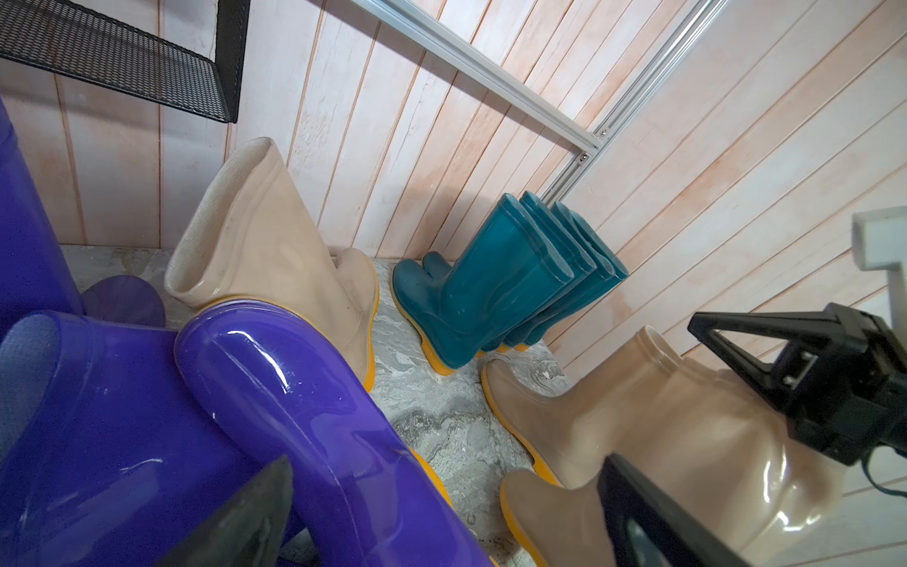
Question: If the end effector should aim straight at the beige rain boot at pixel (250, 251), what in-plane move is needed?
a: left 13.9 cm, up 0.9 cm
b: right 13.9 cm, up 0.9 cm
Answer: a

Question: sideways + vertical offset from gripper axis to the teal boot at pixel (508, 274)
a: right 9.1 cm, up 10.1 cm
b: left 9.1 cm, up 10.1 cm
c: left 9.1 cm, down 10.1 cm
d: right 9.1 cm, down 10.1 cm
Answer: d

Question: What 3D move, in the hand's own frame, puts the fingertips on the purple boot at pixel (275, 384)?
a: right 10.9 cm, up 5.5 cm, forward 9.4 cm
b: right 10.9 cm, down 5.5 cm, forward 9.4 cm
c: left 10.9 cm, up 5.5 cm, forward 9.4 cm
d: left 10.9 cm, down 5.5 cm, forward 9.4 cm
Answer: d

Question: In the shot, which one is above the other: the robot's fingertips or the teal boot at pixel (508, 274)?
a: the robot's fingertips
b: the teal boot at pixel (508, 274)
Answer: b

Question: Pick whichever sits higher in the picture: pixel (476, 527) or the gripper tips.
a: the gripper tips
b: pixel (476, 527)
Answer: a

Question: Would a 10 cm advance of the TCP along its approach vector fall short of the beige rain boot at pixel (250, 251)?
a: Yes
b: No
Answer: a

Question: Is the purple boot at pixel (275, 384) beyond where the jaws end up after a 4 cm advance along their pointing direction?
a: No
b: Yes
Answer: b

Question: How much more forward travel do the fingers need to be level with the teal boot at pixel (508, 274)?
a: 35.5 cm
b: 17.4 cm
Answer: a

